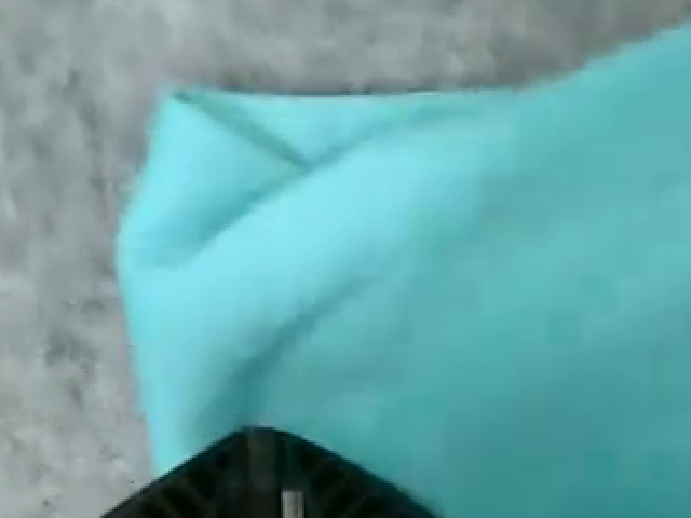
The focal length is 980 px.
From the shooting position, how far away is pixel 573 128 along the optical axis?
11.7 cm

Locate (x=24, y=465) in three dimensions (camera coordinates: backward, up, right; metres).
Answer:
(-0.122, -0.026, -0.040)

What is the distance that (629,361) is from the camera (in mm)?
126

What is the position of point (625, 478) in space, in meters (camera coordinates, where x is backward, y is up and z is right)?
(-0.129, -0.029, 0.037)

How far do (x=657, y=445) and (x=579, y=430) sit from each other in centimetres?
1.2

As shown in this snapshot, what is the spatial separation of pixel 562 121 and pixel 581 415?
37 millimetres

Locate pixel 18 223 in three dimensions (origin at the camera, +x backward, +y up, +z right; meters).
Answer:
(-0.118, 0.004, -0.040)

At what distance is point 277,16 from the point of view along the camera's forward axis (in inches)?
4.70

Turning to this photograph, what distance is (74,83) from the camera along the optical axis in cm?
11.7

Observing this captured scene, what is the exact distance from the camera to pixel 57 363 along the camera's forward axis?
0.397ft

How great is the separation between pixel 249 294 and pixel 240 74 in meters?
0.03

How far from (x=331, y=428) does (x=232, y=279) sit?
0.02m

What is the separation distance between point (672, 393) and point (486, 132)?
43 mm

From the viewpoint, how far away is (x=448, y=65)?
0.12 metres

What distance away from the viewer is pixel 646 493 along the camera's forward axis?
13.1 centimetres

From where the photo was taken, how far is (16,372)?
12.0 cm

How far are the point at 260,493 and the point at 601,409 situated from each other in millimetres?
45

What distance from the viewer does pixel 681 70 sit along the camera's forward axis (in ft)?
0.39
